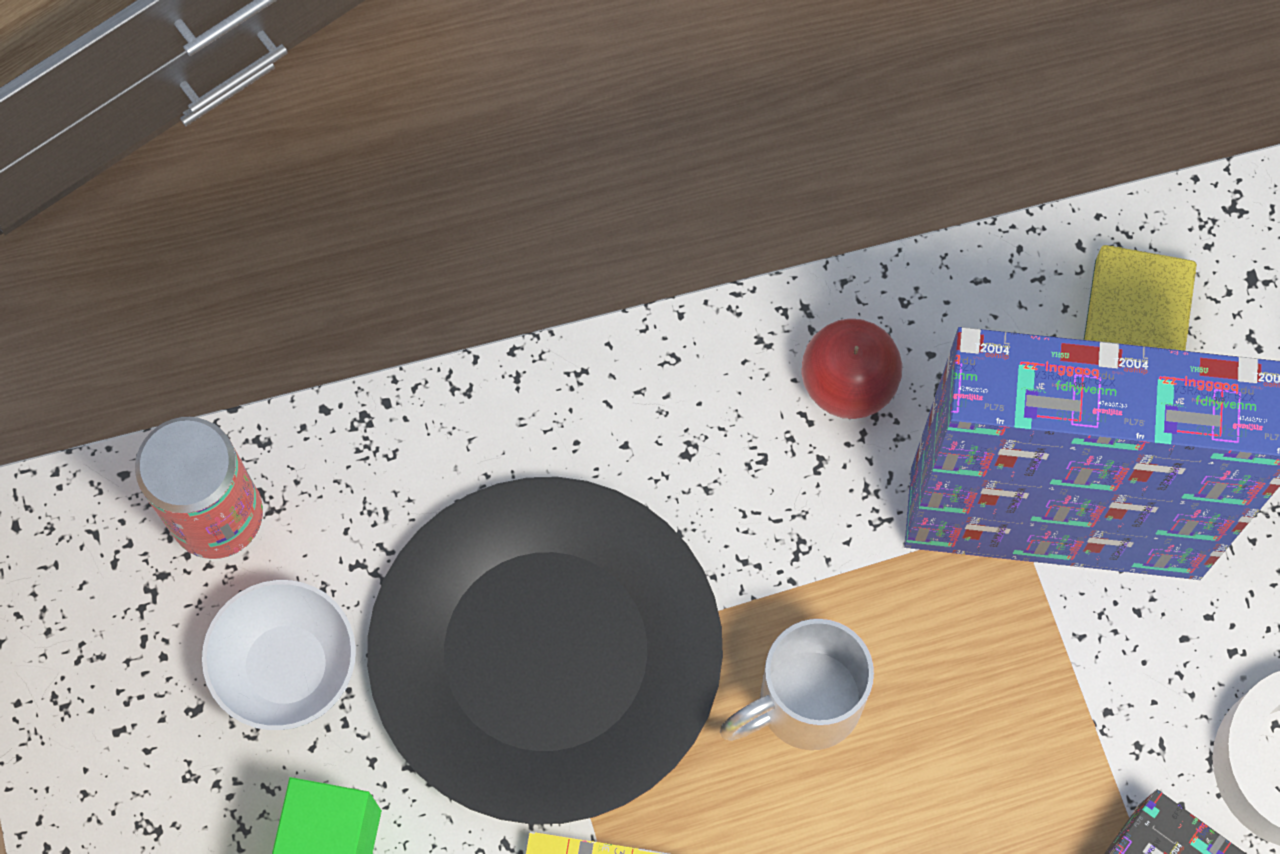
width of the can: 0.06 metres
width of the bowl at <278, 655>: 0.10 metres
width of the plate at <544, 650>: 0.24 metres
